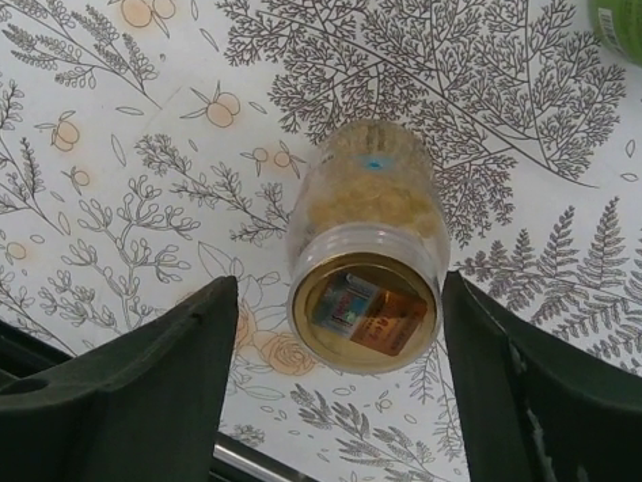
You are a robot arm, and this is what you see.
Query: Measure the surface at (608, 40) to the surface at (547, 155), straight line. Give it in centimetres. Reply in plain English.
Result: The vector from the surface at (608, 40) to the surface at (547, 155) has a length of 4.9 cm.
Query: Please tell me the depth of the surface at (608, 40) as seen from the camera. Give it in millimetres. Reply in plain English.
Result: The z-distance from the camera to the surface at (608, 40) is 172 mm.
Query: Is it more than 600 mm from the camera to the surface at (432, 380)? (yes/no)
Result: no
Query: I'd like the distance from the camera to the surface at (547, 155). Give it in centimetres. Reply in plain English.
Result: Measured from the camera, the surface at (547, 155) is 20.6 cm away.
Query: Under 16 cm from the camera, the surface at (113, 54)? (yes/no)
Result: no
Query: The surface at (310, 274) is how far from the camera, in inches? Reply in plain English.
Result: In camera coordinates, the surface at (310, 274) has a depth of 5.2 in.
